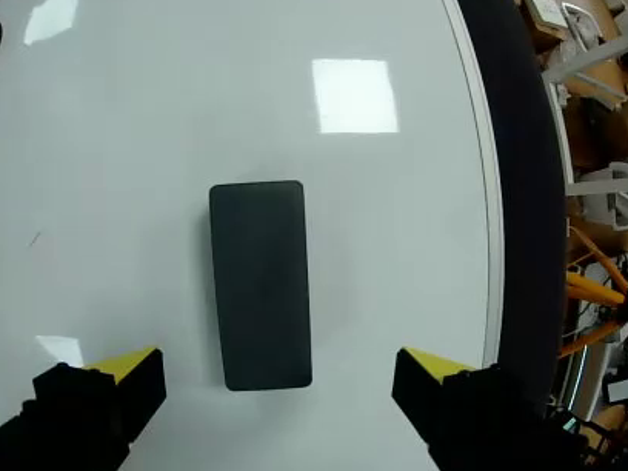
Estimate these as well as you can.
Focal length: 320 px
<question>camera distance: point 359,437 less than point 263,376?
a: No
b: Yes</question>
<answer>a</answer>
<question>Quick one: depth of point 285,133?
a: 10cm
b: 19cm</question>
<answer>b</answer>
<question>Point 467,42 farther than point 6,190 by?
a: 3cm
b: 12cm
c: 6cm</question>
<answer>c</answer>
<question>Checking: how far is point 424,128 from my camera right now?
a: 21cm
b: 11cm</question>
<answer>a</answer>
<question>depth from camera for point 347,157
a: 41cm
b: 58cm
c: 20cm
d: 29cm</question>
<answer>c</answer>
